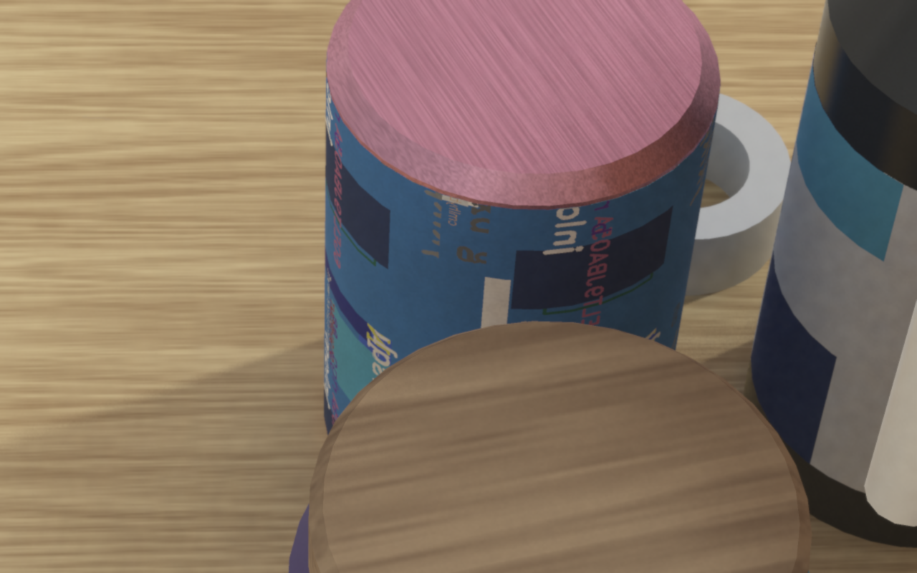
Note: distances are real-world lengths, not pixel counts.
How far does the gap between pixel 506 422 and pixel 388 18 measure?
12.6 cm

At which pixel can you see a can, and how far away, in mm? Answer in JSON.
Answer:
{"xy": [509, 172], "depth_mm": 419}

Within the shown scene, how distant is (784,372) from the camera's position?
0.49m

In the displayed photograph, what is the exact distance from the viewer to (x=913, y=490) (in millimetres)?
303

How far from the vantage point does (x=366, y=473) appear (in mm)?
335

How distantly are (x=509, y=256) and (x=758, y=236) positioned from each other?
0.13 metres

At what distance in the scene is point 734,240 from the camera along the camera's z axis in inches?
21.27

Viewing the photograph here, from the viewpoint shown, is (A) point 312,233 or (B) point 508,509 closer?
(B) point 508,509

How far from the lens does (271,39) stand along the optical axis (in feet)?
1.98

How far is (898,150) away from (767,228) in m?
0.12

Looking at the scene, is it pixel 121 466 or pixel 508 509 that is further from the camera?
pixel 121 466

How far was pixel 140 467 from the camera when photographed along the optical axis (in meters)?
0.51

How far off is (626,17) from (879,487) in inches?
6.43

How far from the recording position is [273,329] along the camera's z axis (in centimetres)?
53.8

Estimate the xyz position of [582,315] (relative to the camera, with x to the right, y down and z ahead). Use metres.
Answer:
(0.023, 0.005, 0.444)

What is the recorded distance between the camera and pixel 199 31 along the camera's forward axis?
0.60 meters

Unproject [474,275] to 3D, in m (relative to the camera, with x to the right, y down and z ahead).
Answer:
(0.003, -0.002, 0.434)

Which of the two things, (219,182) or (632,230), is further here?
(219,182)
